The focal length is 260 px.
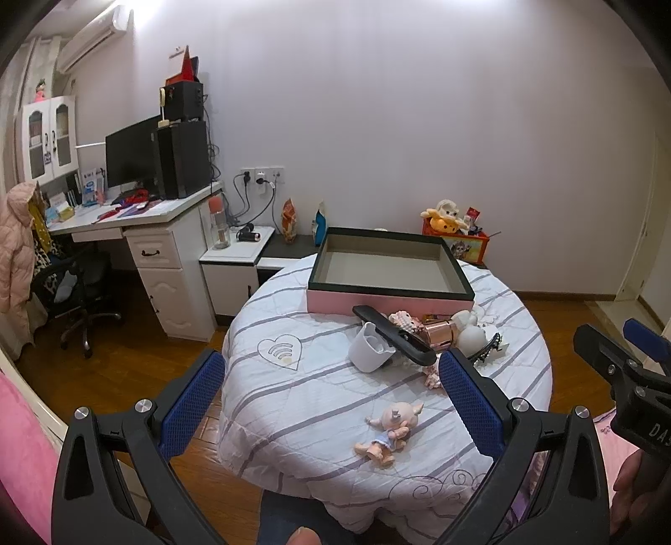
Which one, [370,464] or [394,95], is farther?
[394,95]

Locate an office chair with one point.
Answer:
(80, 294)

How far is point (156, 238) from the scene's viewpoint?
3.045ft

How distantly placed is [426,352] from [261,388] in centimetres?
21.4

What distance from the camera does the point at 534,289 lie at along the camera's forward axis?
1578 millimetres

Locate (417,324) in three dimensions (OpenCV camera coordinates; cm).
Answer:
(14.3, 7.9, 39.6)

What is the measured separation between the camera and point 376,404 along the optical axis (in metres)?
0.288

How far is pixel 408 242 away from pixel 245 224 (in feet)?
3.636

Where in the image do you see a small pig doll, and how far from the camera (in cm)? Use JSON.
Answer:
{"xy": [388, 432], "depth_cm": 23.2}

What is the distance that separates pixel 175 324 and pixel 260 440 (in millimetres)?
1213

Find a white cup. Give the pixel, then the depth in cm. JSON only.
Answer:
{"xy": [369, 347], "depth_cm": 31.9}

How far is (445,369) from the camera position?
99 mm

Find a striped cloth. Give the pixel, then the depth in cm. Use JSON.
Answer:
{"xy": [294, 403], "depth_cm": 28.9}

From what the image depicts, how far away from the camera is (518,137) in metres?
1.047

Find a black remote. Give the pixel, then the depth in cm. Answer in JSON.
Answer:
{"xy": [394, 336], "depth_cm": 32.6}

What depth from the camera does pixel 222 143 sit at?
1.224 metres

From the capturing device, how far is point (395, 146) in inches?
47.10

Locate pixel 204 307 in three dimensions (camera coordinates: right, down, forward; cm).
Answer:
(-65.3, 16.9, 123.7)

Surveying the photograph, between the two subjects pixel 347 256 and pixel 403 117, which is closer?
pixel 347 256

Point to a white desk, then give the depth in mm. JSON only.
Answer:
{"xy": [139, 227], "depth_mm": 909}

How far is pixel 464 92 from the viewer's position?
976 millimetres

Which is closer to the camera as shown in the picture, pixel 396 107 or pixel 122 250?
pixel 396 107

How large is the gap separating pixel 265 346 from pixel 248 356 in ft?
0.099
